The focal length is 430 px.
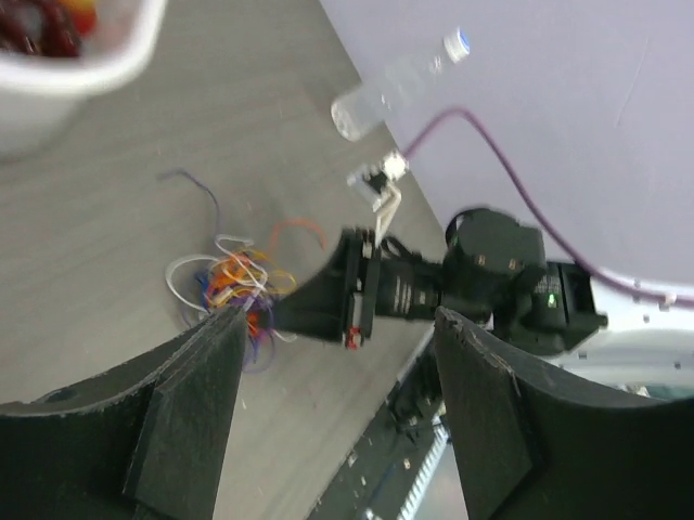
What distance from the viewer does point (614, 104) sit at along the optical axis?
2.015 feet

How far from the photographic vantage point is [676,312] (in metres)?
0.363

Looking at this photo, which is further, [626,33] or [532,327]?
[626,33]

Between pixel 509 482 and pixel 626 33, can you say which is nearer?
pixel 509 482

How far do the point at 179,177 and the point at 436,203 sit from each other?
525 mm

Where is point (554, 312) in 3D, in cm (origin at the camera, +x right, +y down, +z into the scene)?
(17.4, 4.2, 35.7)

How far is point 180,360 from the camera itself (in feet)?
0.306

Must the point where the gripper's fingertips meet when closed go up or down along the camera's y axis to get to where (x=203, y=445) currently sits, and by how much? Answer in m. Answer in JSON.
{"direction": "down", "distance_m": 0.026}

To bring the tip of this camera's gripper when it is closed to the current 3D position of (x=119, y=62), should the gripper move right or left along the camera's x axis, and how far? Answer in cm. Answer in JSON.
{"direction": "left", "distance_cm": 12.8}

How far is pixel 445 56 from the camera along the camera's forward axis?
0.539 meters

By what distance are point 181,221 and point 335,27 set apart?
0.538 meters

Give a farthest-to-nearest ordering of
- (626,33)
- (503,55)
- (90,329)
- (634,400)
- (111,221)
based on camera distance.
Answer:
(503,55) > (626,33) > (111,221) > (90,329) > (634,400)

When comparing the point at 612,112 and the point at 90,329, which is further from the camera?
the point at 612,112

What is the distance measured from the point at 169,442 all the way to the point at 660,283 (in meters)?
0.805

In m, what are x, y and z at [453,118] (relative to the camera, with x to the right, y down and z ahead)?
(0.184, -0.250, 0.739)

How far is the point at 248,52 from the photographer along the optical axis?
54.7cm

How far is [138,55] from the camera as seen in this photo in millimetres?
254

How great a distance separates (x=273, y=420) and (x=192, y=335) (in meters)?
0.337

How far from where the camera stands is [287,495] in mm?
403

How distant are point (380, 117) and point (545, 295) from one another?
36.6 cm

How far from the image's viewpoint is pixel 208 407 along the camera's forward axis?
10.7 cm

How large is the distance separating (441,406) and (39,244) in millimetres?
515

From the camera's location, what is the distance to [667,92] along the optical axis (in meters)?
0.579

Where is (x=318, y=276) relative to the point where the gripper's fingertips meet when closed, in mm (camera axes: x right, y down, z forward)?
(-23, -5, 226)

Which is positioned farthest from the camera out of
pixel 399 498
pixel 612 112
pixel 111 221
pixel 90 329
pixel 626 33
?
pixel 612 112

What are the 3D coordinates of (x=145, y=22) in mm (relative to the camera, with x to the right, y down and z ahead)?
(-132, -157, 275)

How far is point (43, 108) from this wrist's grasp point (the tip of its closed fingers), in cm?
24.8
